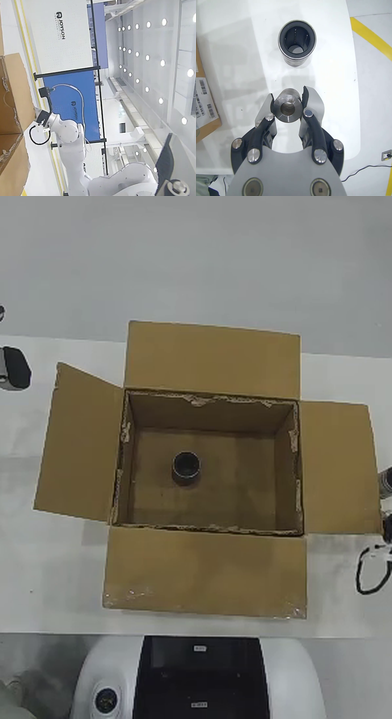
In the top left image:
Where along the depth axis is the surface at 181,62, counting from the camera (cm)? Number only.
718.9
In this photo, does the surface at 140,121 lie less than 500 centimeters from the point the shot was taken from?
no
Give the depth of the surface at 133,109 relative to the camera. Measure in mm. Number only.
8745
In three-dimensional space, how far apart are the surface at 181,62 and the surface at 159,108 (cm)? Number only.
219.5
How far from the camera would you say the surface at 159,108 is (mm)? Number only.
8479
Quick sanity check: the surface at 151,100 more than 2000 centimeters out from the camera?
no
